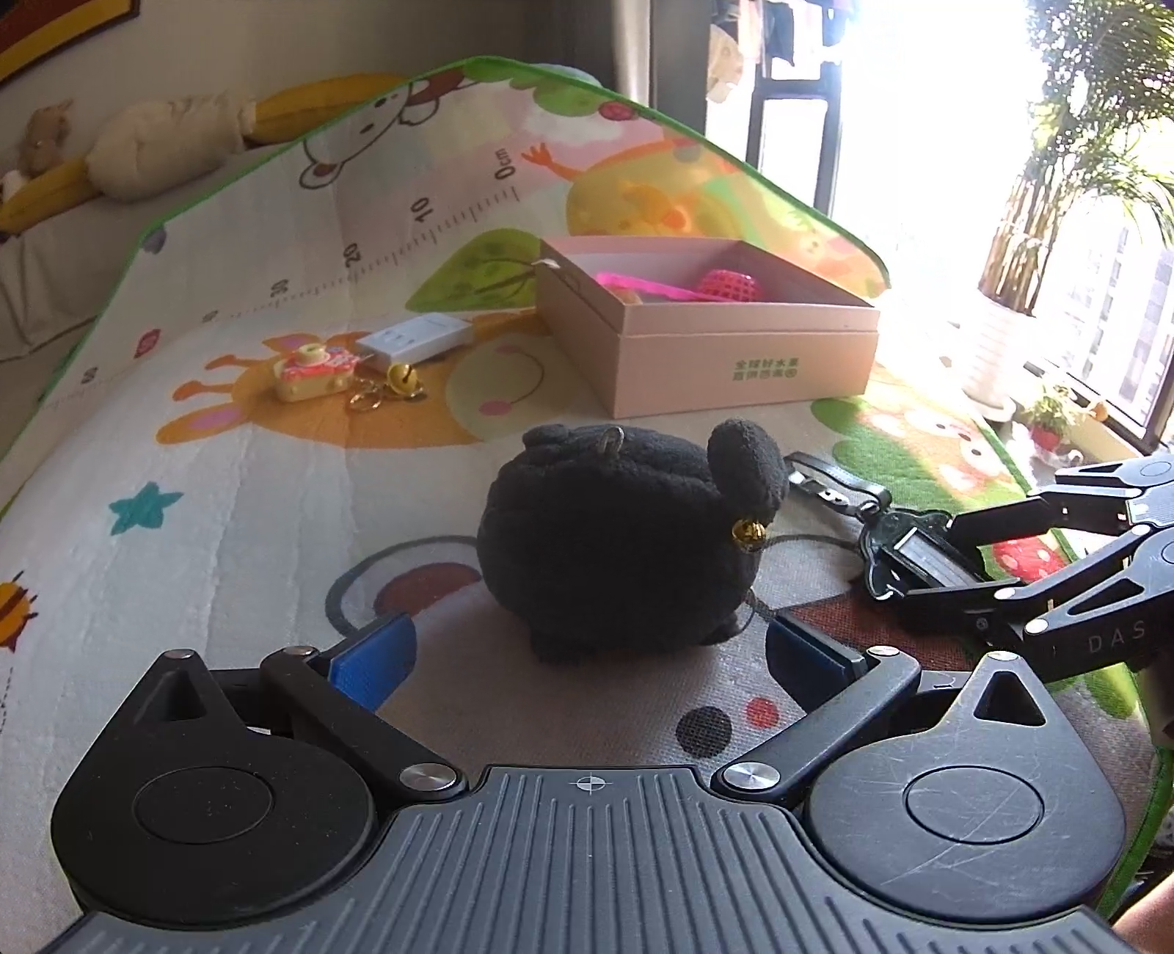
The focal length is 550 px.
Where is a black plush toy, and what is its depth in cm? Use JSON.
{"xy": [617, 538], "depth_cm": 15.2}
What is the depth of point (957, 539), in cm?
22.1
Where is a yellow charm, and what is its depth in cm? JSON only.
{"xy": [748, 534], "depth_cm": 11.2}
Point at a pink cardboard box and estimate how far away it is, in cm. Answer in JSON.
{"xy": [805, 343], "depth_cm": 32.1}
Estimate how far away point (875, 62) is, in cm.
177.8
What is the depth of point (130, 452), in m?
0.254
